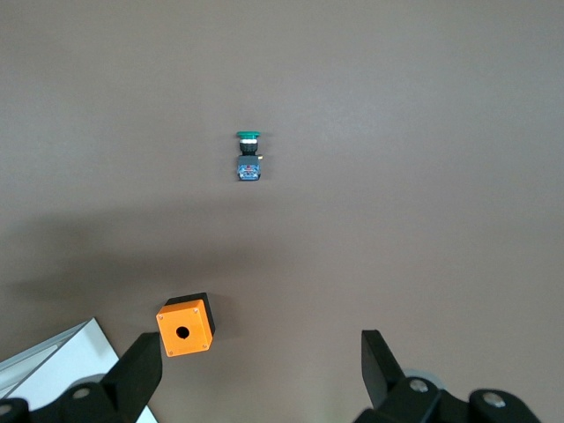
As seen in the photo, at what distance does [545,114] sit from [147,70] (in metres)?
0.658

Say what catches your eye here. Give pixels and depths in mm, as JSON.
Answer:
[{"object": "green-capped button", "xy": [248, 158], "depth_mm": 550}]

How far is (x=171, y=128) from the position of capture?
0.564m

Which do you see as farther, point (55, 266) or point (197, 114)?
point (55, 266)

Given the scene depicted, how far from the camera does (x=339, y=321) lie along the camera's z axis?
62.5cm

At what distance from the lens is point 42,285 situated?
610 mm

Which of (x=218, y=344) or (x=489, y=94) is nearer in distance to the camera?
(x=489, y=94)

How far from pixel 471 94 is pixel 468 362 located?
487 millimetres

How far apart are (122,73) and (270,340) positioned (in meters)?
0.527

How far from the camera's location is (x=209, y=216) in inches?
23.23

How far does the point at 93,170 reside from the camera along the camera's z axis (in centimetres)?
57.6

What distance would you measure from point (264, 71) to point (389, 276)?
1.346 feet

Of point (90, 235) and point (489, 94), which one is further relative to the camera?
point (90, 235)

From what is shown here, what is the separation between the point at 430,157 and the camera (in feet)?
1.881

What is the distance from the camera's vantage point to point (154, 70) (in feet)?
1.799

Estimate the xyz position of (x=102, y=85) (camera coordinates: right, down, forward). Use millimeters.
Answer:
(-296, -209, 552)

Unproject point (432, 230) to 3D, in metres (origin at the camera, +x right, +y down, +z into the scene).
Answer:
(0.259, 0.031, 0.595)

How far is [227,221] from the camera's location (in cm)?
59.2
